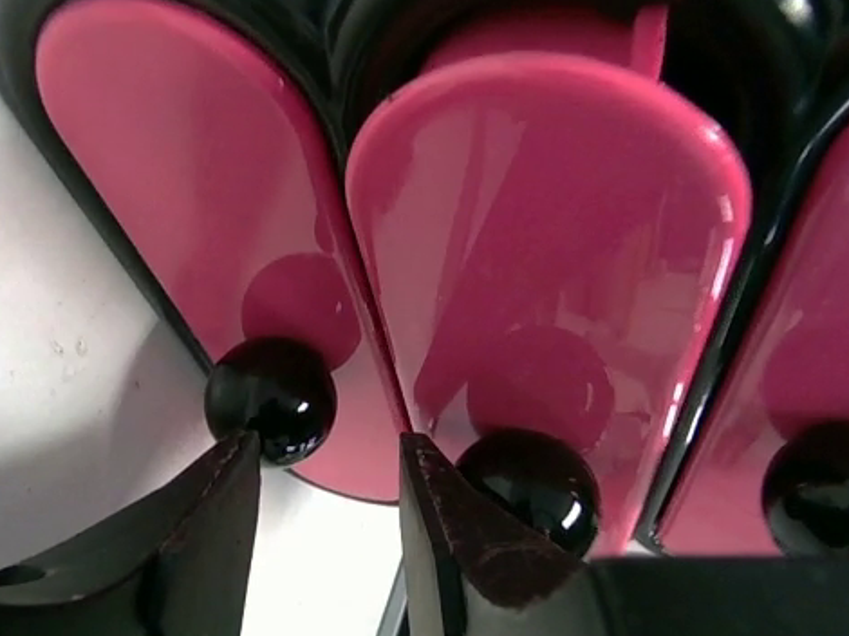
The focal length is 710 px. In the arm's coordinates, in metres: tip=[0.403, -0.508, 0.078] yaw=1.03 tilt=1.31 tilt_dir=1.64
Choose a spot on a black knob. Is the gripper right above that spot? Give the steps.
Black knob: at (271, 387)
Where the gripper would land: (327, 446)
Gap right in the picture ≈ -0.003 m
Gap up in the picture ≈ 0.012 m
Picture right, in the arm's axes = (cos(yaw), sin(yaw)) = (cos(1.03), sin(1.03)) = (0.515, 0.857)
Picture up, in the arm's axes = (-sin(yaw), cos(yaw)) = (-0.857, 0.515)
Move = gap right × picture right + gap up × picture up = -0.003 × (0.515, 0.857) + 0.012 × (-0.857, 0.515) = (-0.012, 0.004) m
Goal = tip + move = (0.403, -0.508) + (-0.012, 0.004) = (0.391, -0.504) m
Distance to move = √((-0.012)² + 0.004²) = 0.013 m
Lined up (within 0.02 m)? 0.013 < 0.02, so yes
